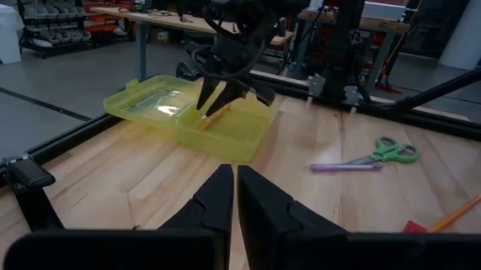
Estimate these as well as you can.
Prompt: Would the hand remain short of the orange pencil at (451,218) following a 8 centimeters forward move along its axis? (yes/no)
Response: Yes

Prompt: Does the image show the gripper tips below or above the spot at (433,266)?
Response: Above

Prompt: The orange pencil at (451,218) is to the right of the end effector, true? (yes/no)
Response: Yes

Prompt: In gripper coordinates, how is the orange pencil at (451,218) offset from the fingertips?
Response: Right: 30.6 centimeters; down: 17.4 centimeters; forward: 20.3 centimeters

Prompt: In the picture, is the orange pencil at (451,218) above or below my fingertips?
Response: Below

